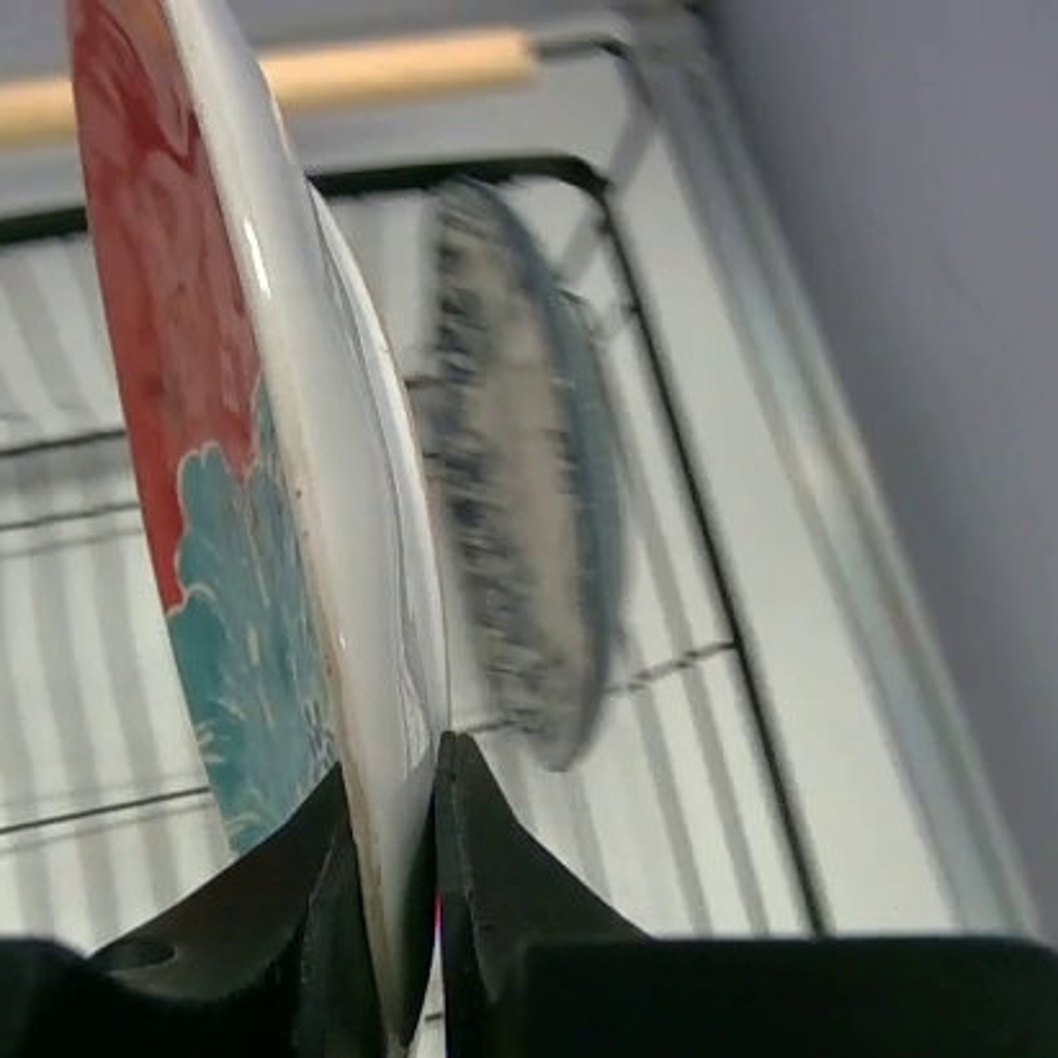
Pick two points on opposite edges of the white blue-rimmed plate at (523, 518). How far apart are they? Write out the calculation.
True size ≈ 19.3 cm
Edges: (476, 182), (573, 764)
Apparent size = √((573 - 476)² + (764 - 182)²) = 590 px
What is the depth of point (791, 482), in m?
0.533
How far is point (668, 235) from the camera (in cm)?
55.5
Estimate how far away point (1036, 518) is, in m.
0.453
